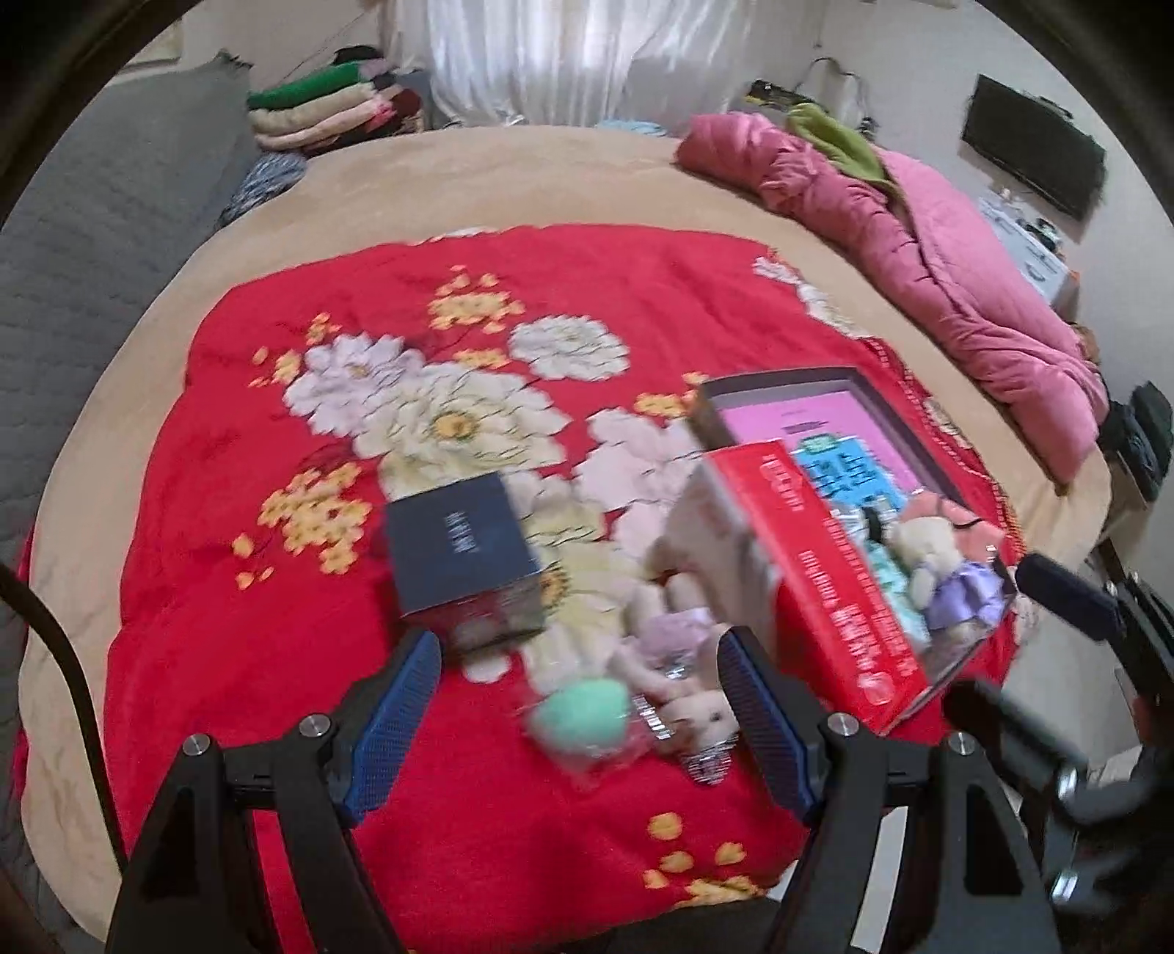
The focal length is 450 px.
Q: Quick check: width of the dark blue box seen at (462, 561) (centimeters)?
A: 7.1 cm wide.
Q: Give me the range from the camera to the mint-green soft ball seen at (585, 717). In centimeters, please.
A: I'd estimate 20.8 cm.
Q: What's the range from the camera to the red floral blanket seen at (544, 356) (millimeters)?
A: The camera is 404 mm from the red floral blanket seen at (544, 356).
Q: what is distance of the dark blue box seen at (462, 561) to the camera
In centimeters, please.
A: Around 22.1 cm.
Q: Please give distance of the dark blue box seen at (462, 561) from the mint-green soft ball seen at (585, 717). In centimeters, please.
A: That's roughly 9.9 cm.
